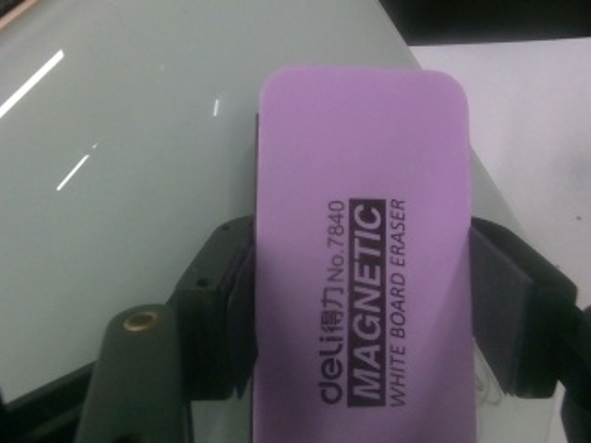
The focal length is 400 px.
What distance separates point column 372, row 89 from the camera? (in centimeters)
8.2 centimetres.
need distance point column 370, row 137 to point column 325, row 336
(in centimeters)
4.1 centimetres.
Point column 514, row 48 is how far from the camera? (in centimeters)
43.2 centimetres.
